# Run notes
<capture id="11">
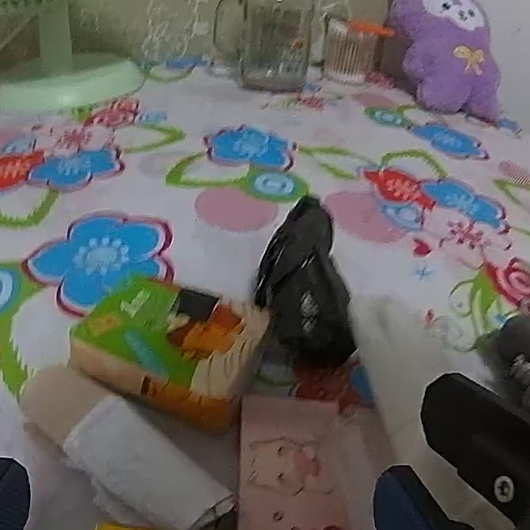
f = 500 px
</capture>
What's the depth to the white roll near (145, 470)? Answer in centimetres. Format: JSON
{"estimate_cm": 17}
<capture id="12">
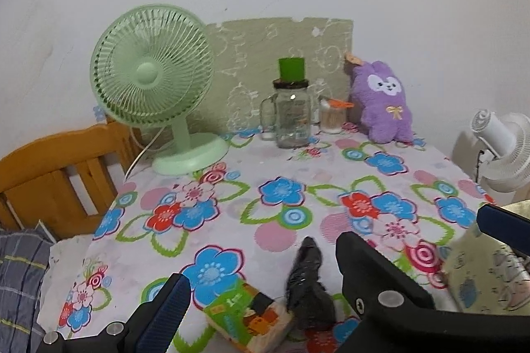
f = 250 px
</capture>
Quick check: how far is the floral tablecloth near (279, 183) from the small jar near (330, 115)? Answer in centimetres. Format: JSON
{"estimate_cm": 25}
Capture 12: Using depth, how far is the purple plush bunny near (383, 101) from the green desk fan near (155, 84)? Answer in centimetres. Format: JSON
{"estimate_cm": 47}
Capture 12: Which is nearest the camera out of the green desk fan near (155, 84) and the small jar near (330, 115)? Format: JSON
{"estimate": "green desk fan"}
